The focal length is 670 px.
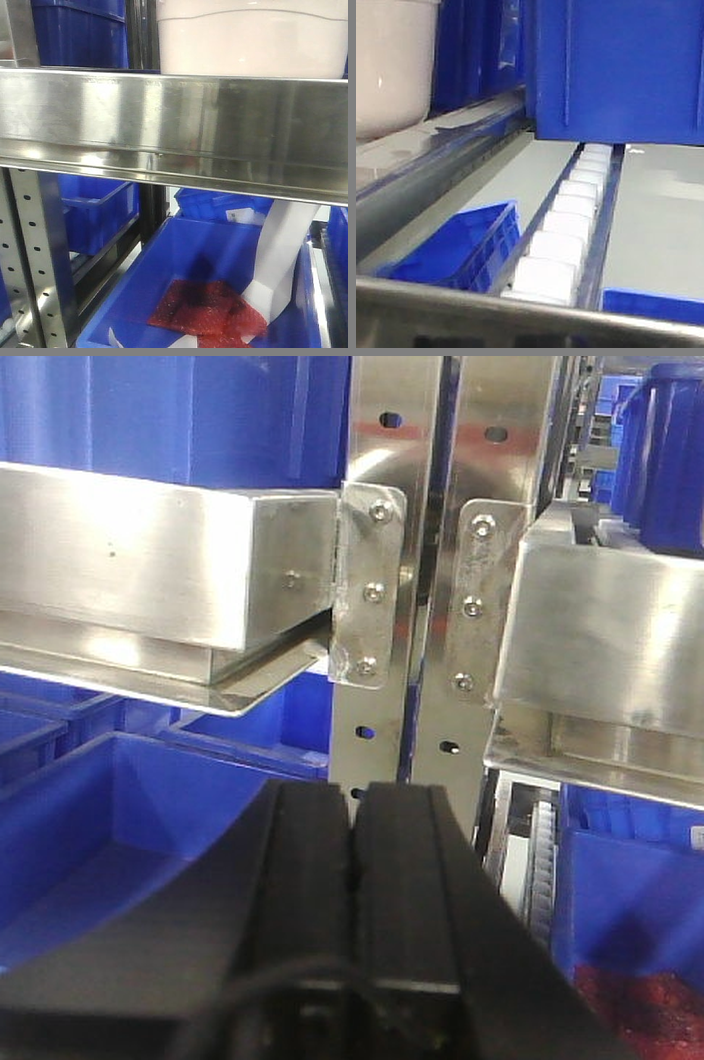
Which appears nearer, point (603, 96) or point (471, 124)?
point (471, 124)

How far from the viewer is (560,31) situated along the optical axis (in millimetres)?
507

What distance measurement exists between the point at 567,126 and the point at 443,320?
1.246 ft

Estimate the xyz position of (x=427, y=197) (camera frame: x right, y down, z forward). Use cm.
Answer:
(-4.9, 1.1, 31.9)

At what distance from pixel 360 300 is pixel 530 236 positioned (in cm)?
14.3

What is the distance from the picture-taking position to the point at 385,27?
16.83 inches

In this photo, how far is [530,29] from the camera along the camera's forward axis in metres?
0.516

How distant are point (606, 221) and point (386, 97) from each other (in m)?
0.179

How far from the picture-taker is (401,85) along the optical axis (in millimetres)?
445

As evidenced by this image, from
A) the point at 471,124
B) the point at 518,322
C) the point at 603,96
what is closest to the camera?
the point at 518,322

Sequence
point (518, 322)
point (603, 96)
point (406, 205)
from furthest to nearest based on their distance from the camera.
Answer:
point (603, 96) > point (406, 205) > point (518, 322)

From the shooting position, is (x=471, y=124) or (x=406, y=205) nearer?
(x=406, y=205)

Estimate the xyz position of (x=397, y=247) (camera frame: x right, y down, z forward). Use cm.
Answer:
(-5.7, 3.1, 28.2)

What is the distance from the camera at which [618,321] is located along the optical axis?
0.146 m

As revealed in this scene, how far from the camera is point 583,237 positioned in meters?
0.304

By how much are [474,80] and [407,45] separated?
24.4 cm

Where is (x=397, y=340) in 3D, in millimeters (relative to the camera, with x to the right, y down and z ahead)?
(-32, 41, 159)

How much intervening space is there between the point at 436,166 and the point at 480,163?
3.52 inches

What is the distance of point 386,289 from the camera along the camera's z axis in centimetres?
15.7

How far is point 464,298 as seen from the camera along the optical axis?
0.503 ft

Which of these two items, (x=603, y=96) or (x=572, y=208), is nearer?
(x=572, y=208)

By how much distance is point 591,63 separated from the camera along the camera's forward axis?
0.512 m

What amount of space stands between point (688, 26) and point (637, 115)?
0.073m
